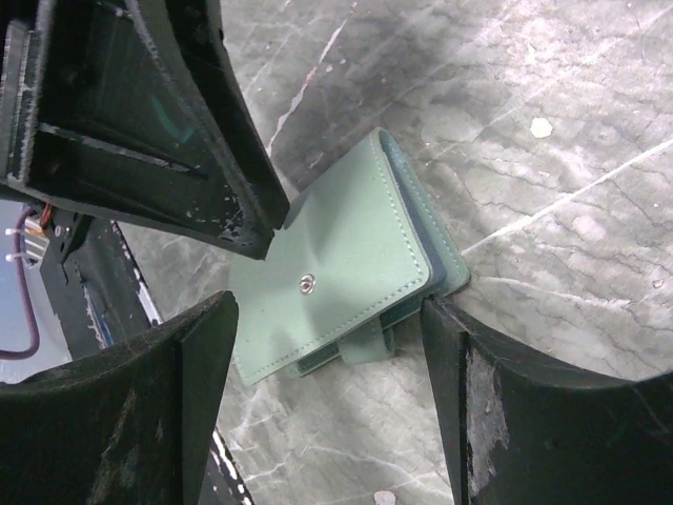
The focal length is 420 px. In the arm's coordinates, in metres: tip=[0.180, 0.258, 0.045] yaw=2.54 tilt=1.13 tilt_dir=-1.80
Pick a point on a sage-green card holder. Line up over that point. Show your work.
Sage-green card holder: pixel (363, 247)
Going straight down, the gripper lands at: (347, 296)
Gap right in the picture ~ 0.006 m
Gap up in the picture ~ 0.018 m
Picture right, in the arm's axes = (cos(yaw), sin(yaw)) = (cos(2.54), sin(2.54)) = (-0.824, 0.566)
Picture up, in the arm's axes = (-sin(yaw), cos(yaw)) = (-0.566, -0.824)
Move = gap right * picture right + gap up * picture up = 0.006 * (-0.824, 0.566) + 0.018 * (-0.566, -0.824) = (-0.015, -0.011) m
Target = tip + move = (0.180, 0.258) + (-0.015, -0.011) = (0.165, 0.247) m
Length of the move = sqrt((-0.015)**2 + (-0.011)**2) = 0.019 m
Lined up before the move (within 0.02 m)? 0.019 < 0.02, so yes
